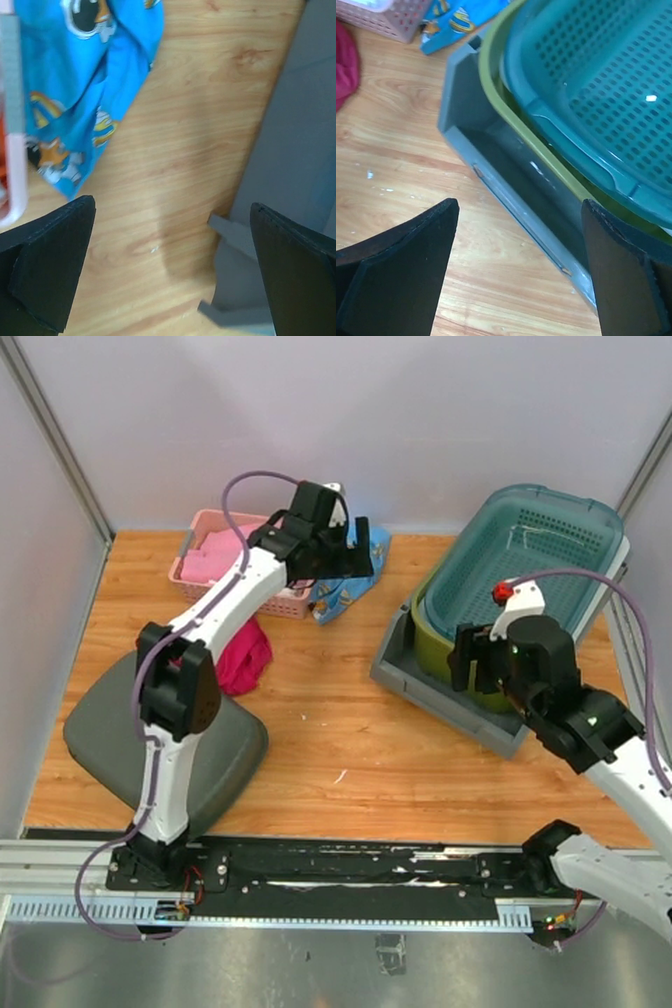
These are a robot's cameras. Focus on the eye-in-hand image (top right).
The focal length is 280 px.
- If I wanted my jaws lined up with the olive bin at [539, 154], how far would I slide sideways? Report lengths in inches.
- Should be 0.5 in right.
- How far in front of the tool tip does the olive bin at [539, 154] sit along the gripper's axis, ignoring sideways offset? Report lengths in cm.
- The olive bin at [539, 154] is 6.9 cm ahead.
